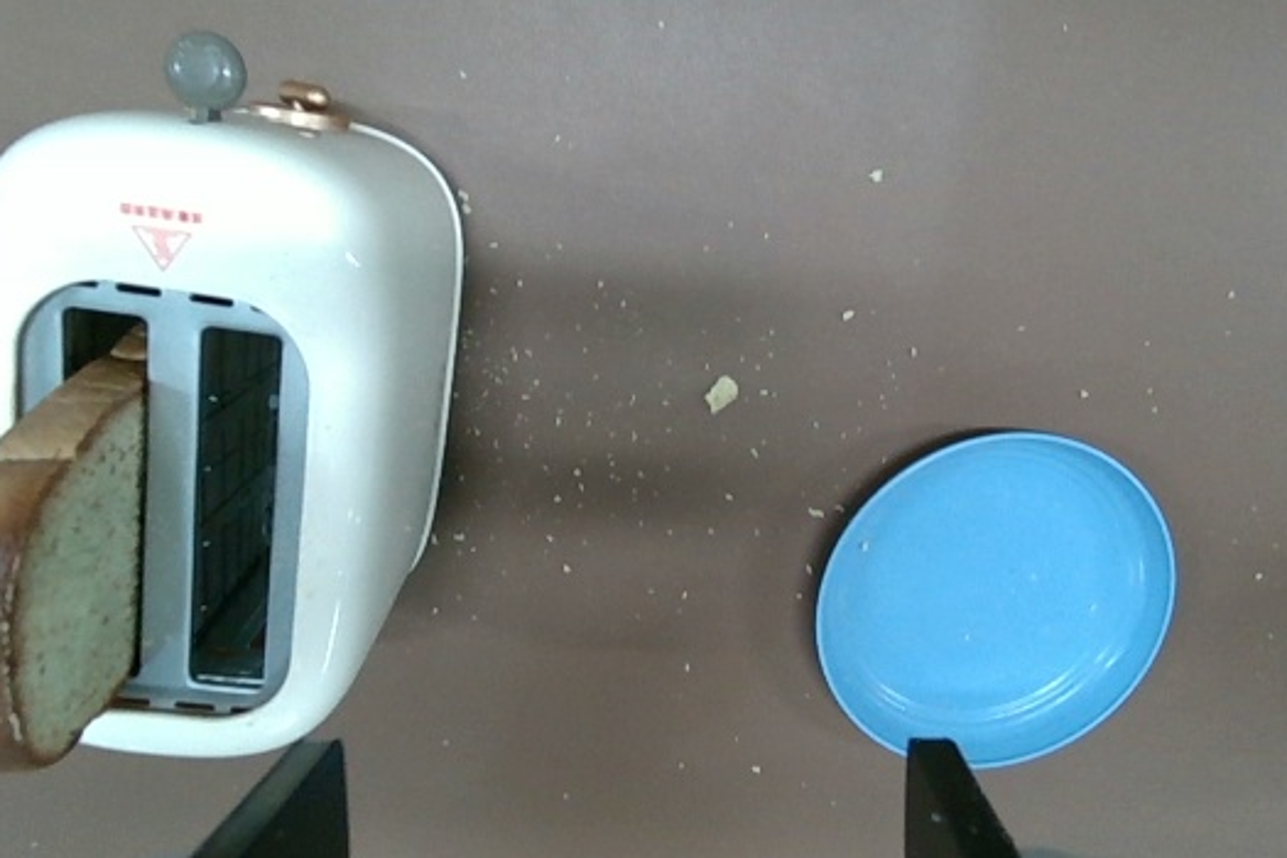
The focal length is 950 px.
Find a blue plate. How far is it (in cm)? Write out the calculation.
Pixel: (994, 594)
Edges: (864, 732), (1126, 470)
Size in the image = √((1126 - 864)² + (732 - 470)²) = 371 px
Physical size ≈ 19.8 cm
Distance = focal length · physical size / size in the image = 950 · 19.8 / 371 = 50.7 cm
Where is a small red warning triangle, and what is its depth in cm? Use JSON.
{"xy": [160, 246], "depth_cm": 28.7}
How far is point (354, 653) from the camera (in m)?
0.347
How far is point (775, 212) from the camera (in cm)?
46.2
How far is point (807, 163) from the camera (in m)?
0.458
